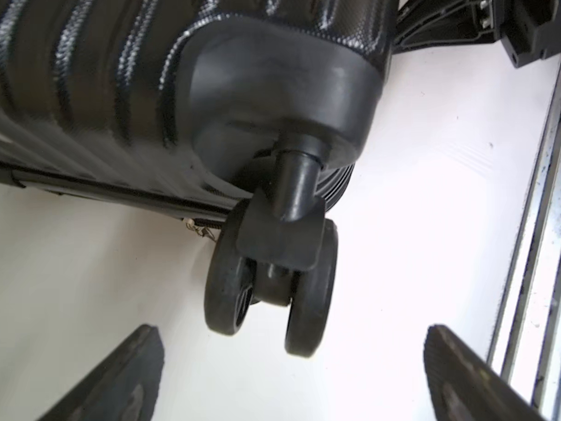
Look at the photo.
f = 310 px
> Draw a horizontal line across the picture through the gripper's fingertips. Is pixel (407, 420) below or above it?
below
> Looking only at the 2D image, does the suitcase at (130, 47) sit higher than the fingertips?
yes
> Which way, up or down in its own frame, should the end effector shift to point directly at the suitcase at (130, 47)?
up
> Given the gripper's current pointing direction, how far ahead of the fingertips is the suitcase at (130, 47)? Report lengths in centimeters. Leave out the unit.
4
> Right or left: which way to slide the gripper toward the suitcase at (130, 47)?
left
